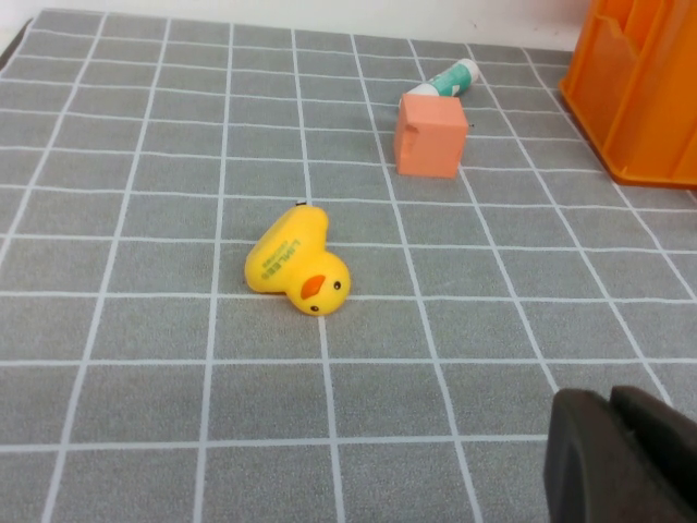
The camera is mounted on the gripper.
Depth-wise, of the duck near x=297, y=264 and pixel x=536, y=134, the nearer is the duck near x=297, y=264.
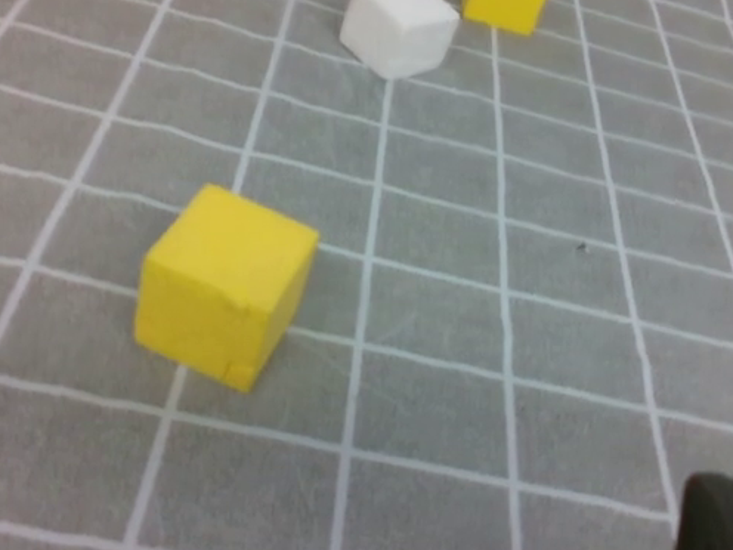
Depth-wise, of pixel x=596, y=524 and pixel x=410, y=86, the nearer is pixel x=596, y=524.
